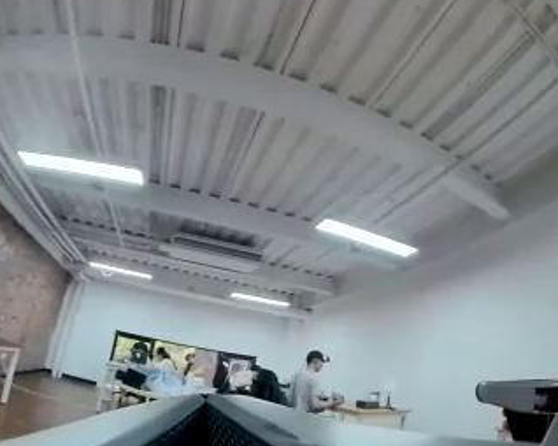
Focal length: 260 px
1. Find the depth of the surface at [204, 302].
541.1 centimeters or so.
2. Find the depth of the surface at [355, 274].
510.1 centimeters or so.
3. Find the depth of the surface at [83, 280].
455.4 centimeters or so.
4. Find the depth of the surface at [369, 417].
235.9 centimeters or so.
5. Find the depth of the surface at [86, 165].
178.5 centimeters or so.
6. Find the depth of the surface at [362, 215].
340.6 centimeters or so.
